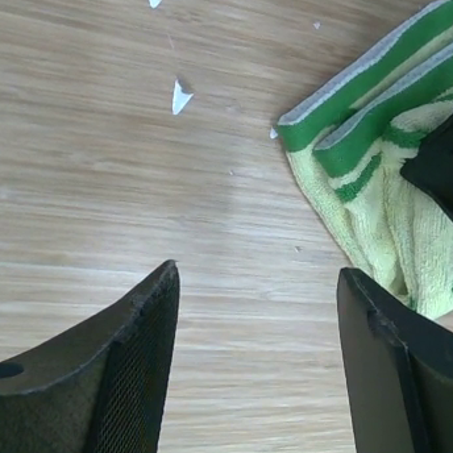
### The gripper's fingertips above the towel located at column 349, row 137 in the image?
no

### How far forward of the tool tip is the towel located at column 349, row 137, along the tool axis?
95mm

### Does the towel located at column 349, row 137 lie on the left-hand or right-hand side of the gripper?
right

